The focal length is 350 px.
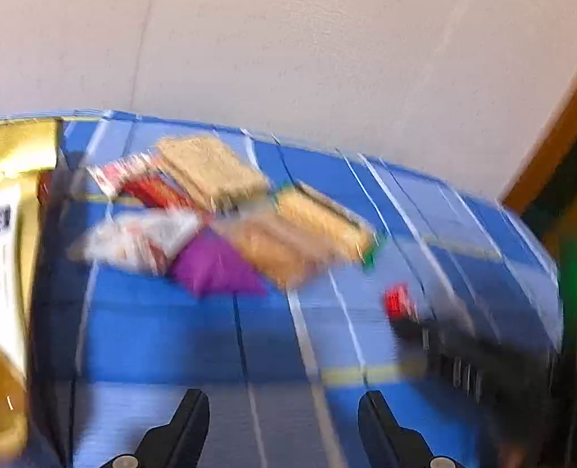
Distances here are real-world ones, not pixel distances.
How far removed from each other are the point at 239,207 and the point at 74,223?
0.437 ft

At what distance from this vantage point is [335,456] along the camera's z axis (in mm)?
154

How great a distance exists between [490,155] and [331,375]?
2.000 feet

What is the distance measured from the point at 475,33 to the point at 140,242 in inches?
22.04

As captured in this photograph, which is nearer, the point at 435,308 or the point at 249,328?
the point at 249,328

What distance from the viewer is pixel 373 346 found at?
0.738 ft

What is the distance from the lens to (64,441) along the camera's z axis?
11.4 cm

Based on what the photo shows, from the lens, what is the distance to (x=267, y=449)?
0.486ft

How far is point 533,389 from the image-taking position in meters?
0.126

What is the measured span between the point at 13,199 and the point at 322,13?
40.1cm

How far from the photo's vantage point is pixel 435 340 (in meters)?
0.184

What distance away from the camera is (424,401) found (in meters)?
0.201

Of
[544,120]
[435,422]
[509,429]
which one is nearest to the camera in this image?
[509,429]

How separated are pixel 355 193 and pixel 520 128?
1.514ft

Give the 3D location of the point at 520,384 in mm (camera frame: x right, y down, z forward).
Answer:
(116, 67, 130)

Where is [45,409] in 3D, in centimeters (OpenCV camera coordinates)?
(-12.0, 7.9, 12.2)

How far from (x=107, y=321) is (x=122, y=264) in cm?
3.6

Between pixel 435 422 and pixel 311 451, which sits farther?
pixel 435 422

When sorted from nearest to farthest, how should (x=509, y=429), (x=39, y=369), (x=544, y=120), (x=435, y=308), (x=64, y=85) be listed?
1. (x=509, y=429)
2. (x=39, y=369)
3. (x=435, y=308)
4. (x=64, y=85)
5. (x=544, y=120)

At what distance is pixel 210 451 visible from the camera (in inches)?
5.44

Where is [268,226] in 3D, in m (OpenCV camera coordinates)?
(-0.014, -0.005, 0.247)

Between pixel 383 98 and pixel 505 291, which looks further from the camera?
pixel 383 98

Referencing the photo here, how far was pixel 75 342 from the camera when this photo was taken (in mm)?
155
